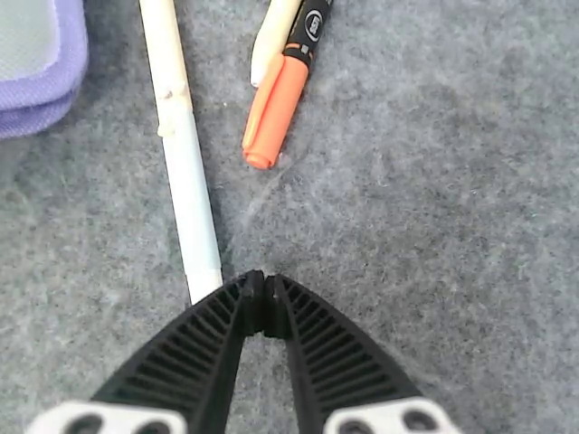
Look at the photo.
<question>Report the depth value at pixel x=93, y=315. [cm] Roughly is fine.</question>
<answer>Its depth is about 14 cm.</answer>
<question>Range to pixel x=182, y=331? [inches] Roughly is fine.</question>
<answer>Roughly 4 in.</answer>
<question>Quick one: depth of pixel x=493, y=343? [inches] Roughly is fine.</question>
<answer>Around 5 in.</answer>
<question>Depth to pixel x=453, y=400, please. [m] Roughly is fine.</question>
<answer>The camera is 0.13 m from pixel x=453, y=400.</answer>
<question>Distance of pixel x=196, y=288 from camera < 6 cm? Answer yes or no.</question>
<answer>No</answer>
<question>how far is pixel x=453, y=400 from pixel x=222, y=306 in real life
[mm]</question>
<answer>Roughly 83 mm in a straight line.</answer>
